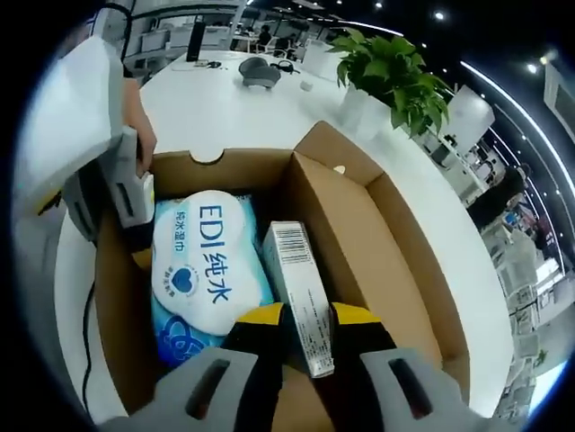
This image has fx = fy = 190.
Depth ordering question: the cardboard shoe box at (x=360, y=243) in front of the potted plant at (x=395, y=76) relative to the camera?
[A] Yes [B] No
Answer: A
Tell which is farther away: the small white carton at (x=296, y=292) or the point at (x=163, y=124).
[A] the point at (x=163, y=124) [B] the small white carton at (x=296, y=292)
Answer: A
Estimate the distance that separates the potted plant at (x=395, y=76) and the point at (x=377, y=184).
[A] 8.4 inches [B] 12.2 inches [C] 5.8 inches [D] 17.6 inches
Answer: B
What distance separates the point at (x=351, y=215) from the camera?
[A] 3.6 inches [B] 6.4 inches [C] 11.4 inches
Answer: B
